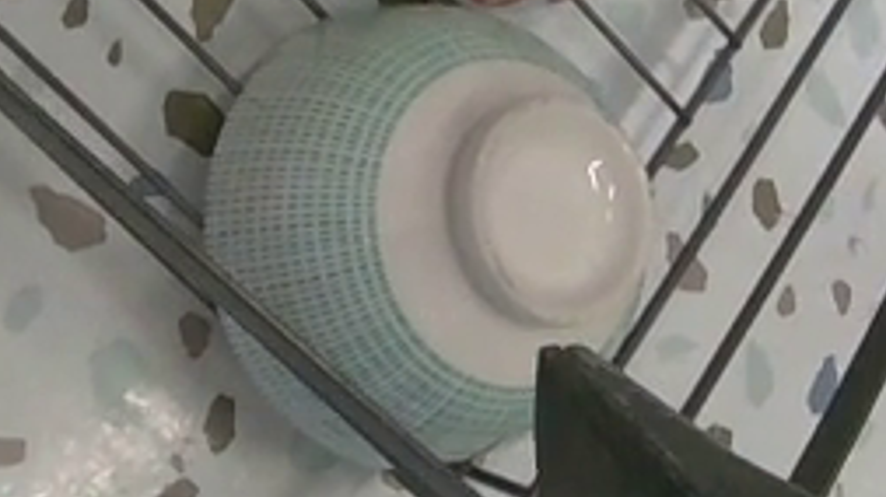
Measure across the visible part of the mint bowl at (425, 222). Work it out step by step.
Physical size ≈ 8.4 cm
Edge pixels: (307, 342), (567, 63)
Size in the image = √((567 − 307)² + (342 − 63)²) = 381 px
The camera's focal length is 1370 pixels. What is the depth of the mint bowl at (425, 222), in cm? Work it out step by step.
Depth = focal length × physical size / size in the image = 1370 × 8.4 / 381 = 30.2 cm
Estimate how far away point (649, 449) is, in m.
0.107
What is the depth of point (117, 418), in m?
0.323
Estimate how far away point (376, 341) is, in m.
0.284
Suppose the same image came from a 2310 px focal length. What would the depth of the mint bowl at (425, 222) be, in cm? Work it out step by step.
Depth = focal length × physical size / size in the image = 2310 × 8.4 / 381 = 50.9 cm
